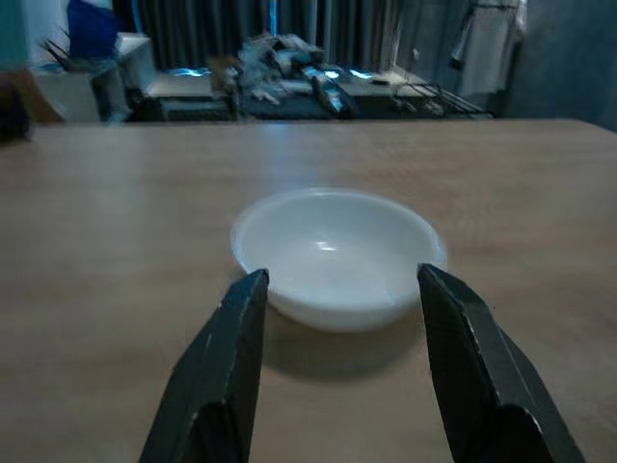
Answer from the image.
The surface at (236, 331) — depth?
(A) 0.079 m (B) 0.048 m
A
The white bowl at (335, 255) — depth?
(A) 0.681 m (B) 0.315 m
B
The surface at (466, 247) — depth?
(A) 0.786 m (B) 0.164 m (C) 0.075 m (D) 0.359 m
D
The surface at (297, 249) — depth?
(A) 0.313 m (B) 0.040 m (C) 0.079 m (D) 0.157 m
A
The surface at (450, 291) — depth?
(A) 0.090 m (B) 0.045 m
A
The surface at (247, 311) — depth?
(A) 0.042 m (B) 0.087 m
B
